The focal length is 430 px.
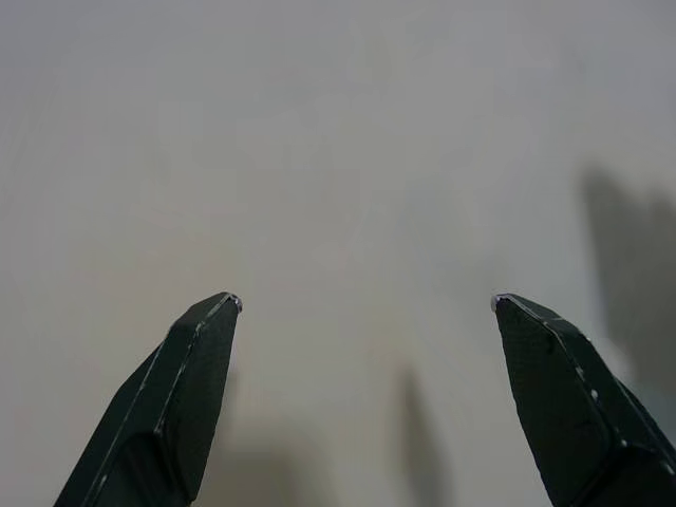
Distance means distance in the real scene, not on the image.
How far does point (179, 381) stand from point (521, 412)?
6.9 cm

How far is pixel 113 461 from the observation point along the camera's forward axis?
6.0 centimetres

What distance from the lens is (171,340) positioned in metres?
0.08

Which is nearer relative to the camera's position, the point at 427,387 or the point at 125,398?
the point at 125,398

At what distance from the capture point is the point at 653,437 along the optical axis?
0.06 m

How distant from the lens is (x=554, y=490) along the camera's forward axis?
0.248ft

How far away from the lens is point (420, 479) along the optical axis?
0.17 m

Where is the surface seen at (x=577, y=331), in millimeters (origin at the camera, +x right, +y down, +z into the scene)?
(46, 15, 82)

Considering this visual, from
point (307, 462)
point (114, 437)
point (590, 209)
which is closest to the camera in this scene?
point (114, 437)

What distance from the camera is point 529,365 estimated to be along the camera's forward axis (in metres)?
0.09

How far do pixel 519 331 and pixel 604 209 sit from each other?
0.22m

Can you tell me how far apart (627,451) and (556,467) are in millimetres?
17

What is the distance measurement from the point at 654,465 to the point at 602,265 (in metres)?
0.20

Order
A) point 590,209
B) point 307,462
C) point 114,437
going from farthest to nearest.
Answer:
point 590,209 > point 307,462 > point 114,437

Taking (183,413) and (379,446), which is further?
(379,446)

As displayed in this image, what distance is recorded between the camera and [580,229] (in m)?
0.26

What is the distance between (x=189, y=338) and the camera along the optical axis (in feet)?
0.26

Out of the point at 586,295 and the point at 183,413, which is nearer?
the point at 183,413

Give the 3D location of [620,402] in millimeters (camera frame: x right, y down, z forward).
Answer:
(45, 24, 68)

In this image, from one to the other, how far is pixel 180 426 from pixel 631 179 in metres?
0.32

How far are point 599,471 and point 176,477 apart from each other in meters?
0.07

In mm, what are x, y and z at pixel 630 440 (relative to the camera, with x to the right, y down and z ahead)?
(43, 28, 62)

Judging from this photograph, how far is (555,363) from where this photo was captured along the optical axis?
0.08m
